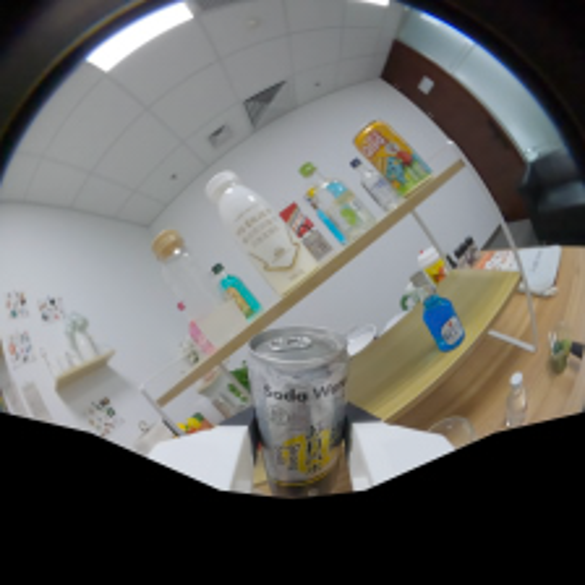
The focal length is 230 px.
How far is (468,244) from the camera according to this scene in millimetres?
594

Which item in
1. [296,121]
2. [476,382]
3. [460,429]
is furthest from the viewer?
[296,121]

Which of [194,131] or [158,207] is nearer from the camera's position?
[194,131]

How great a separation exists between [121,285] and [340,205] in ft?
5.172

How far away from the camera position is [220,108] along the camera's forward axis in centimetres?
132.8

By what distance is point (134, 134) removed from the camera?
95.7 cm

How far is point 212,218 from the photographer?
2032mm

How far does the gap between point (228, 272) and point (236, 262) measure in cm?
12.2

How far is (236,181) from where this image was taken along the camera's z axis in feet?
0.728

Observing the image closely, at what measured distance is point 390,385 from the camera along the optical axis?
0.822ft

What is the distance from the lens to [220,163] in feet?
6.521

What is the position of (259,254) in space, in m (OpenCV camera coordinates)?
(-0.031, -0.037, 0.212)

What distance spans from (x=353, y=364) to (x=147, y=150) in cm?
192.3

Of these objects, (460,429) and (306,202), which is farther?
(306,202)

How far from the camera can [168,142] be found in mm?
1300

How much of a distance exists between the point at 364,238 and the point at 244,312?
0.206 metres

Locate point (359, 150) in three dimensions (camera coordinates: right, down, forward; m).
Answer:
(0.080, -0.174, 0.227)

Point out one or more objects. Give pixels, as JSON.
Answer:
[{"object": "soda water can", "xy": [299, 408]}]
